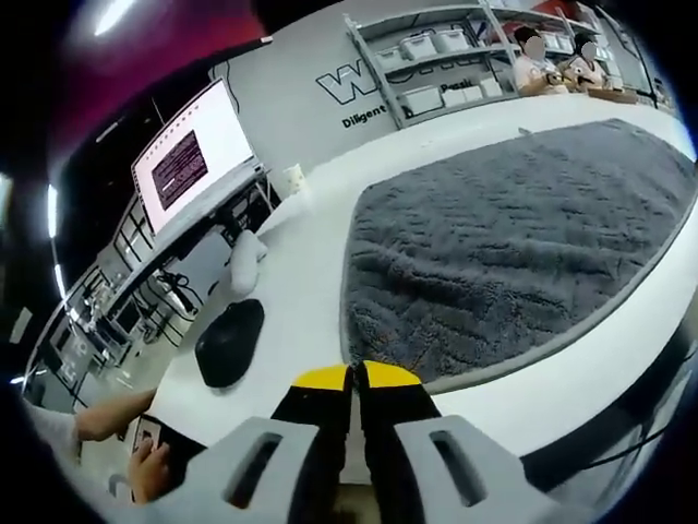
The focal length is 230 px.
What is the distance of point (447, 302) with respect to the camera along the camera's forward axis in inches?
4.96

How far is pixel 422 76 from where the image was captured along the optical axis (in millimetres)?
1998

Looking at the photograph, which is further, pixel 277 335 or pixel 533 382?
pixel 277 335

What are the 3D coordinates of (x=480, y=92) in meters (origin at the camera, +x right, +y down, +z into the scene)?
(1.401, -1.875, 1.749)

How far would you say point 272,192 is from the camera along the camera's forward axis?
2.703 meters

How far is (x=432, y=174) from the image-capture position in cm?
30.0

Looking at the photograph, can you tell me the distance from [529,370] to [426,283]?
0.272 ft

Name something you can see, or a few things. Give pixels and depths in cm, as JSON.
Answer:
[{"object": "towel", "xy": [513, 251], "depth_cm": 13.0}]

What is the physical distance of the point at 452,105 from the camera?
183.5 cm

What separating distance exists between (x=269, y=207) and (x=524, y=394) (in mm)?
2858

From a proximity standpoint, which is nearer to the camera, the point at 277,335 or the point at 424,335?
the point at 424,335

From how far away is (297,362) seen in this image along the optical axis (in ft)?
0.497

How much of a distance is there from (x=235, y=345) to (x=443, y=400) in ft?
0.527

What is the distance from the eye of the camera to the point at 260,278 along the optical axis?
30.0 centimetres

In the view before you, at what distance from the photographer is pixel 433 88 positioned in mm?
1795

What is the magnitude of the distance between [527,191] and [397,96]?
2.511 m

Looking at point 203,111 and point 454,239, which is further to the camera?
point 203,111

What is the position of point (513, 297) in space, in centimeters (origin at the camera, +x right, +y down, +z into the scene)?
(8.9, 2.0, 10.6)
